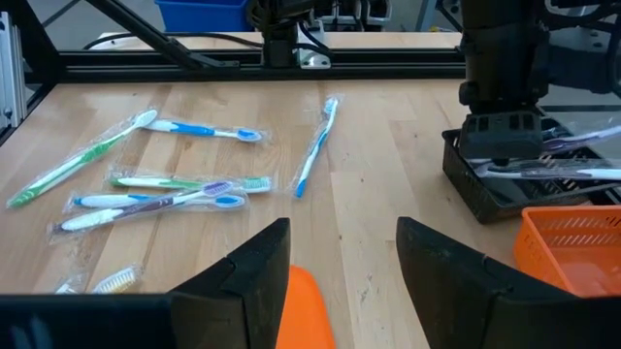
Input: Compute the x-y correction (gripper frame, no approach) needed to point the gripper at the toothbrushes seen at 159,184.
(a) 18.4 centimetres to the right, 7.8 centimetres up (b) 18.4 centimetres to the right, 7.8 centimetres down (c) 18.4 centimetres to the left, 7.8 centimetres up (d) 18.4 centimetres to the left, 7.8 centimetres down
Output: d
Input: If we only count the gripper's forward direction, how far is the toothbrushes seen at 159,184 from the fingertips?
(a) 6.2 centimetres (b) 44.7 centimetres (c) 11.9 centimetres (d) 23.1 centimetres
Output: d
